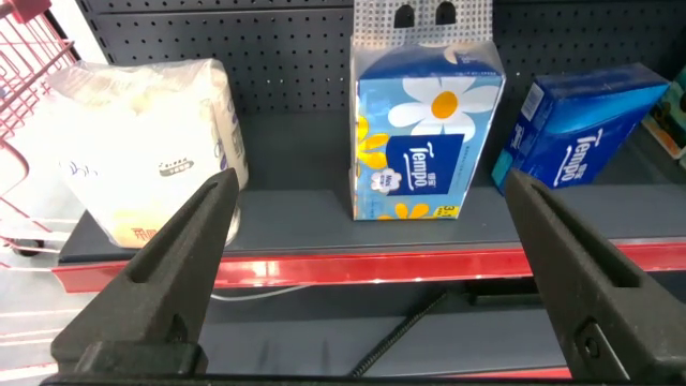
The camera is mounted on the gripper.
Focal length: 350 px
Depth check: which is nearer the camera, the point at column 525, row 296 or the point at column 662, row 157?
The point at column 662, row 157 is closer.
Depth of the point at column 654, row 44 from the viewer?
Roughly 54.0 cm.
Depth-wise, the point at column 397, row 109 or the point at column 236, row 87: which comes first?
The point at column 397, row 109 is nearer.
I want to know how far the point at column 247, row 43 is from the camera.
That's 51.6 cm.
Camera distance of the point at column 501, row 19?
50.3 cm, roughly.
Can you measure the point at column 654, row 44 to the point at column 236, row 87?
The distance is about 65.8 cm.
I want to know how far the point at column 501, row 19 is from the point at column 397, row 109.
It comes to 30.7 cm.
